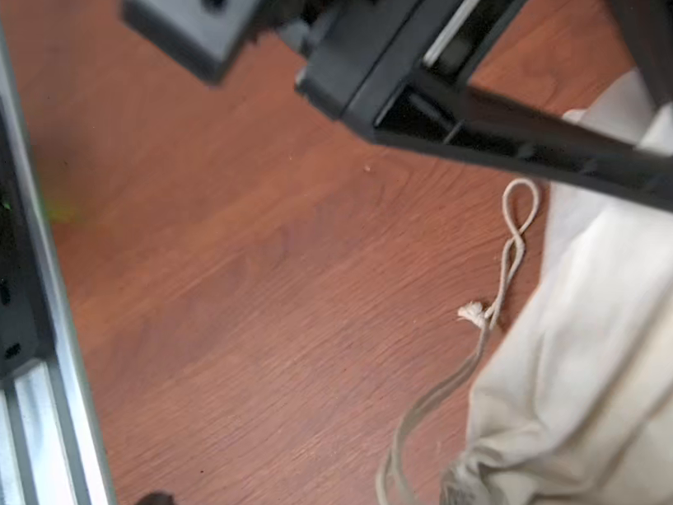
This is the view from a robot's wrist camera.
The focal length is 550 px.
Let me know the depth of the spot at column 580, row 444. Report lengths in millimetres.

The camera is 134 mm from the spot at column 580, row 444.

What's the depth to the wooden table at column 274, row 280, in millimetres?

About 313 mm from the camera.

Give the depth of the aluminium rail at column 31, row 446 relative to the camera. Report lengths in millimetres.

The depth is 350 mm.

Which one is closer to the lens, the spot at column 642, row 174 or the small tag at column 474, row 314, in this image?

The spot at column 642, row 174 sits closer.

